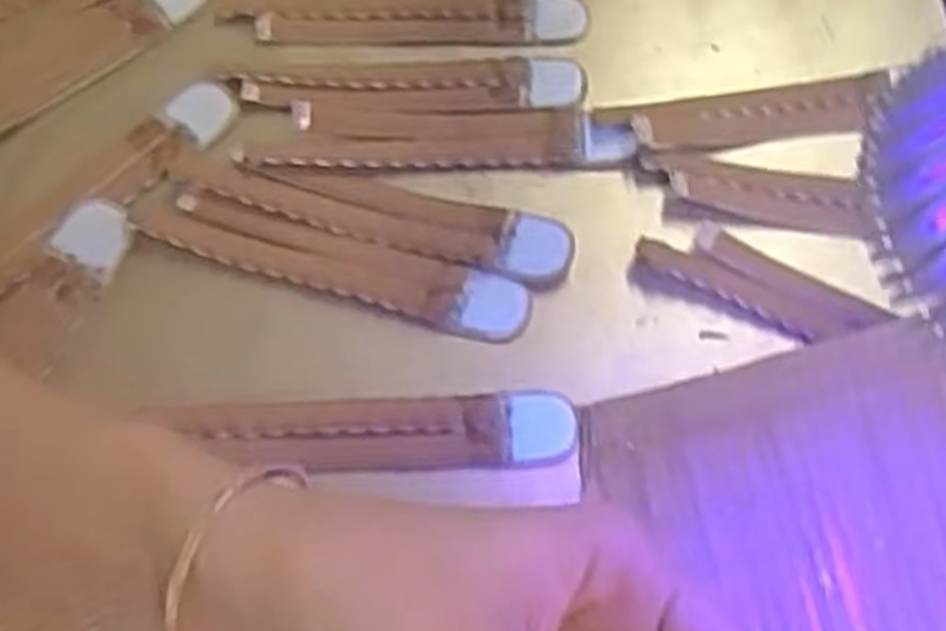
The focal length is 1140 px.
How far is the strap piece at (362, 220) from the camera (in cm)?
44.1
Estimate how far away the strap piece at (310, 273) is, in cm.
43.3
